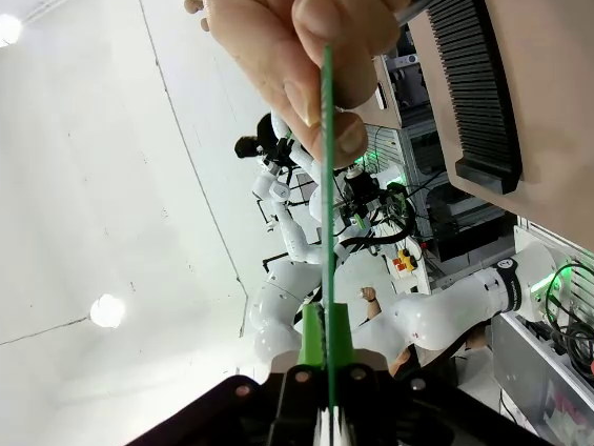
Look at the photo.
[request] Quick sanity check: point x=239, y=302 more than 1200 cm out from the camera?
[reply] no
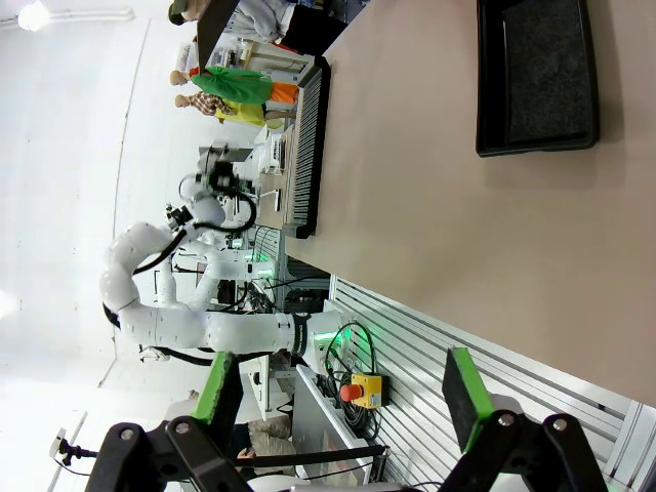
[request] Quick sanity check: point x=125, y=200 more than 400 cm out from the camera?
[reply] yes
